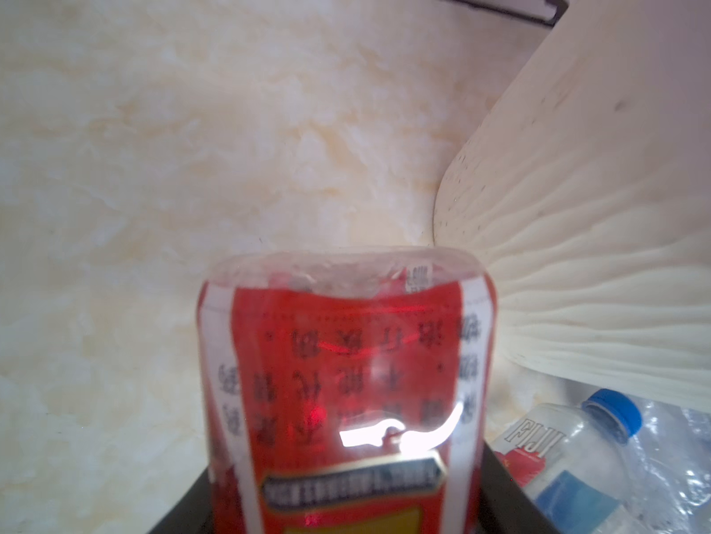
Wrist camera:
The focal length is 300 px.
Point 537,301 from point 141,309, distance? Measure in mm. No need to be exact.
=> 250
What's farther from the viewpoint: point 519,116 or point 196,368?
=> point 196,368
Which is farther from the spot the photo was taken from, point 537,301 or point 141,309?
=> point 141,309
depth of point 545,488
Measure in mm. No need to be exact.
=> 190
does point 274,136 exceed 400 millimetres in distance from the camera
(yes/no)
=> No
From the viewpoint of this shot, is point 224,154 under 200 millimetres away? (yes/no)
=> No
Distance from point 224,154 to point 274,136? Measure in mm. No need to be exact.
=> 43
